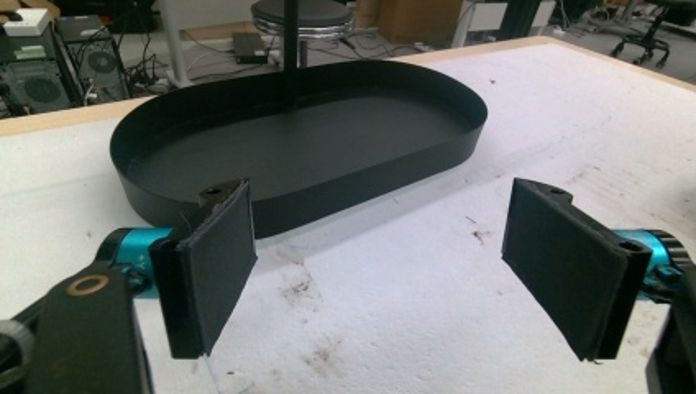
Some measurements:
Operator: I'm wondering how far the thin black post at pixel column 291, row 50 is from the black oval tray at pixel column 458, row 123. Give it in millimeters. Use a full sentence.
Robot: The real-world distance between the black oval tray at pixel column 458, row 123 and the thin black post at pixel column 291, row 50 is approximately 166 mm.
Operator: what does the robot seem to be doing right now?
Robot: Facing a tabletop with open jaws, nothing gripped; exact task unclear
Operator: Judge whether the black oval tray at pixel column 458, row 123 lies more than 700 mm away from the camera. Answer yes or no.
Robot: no
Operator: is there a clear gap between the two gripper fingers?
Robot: Yes, the fingers are spread well apart.
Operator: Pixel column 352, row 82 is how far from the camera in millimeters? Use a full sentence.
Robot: In camera coordinates, pixel column 352, row 82 has a depth of 367 mm.
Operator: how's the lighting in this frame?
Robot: Bright indoor light, slightly soft image
